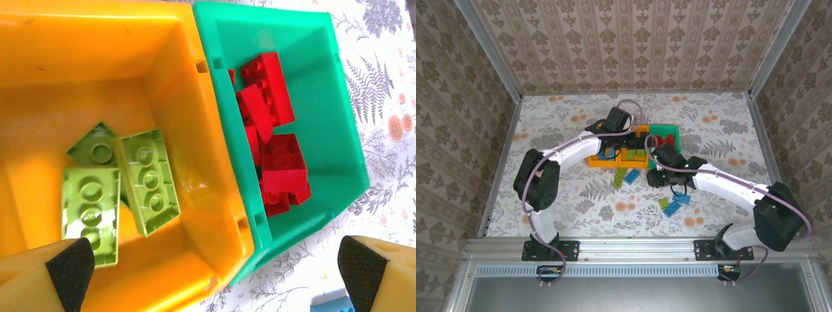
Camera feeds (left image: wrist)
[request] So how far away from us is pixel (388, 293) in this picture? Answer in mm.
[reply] 69 mm
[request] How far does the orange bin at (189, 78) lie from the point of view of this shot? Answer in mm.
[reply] 141 mm
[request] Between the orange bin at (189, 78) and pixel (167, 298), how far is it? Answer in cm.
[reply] 13 cm
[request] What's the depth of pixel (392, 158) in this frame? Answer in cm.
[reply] 37 cm
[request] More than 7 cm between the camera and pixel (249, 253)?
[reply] yes
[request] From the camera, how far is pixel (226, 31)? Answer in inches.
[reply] 6 in
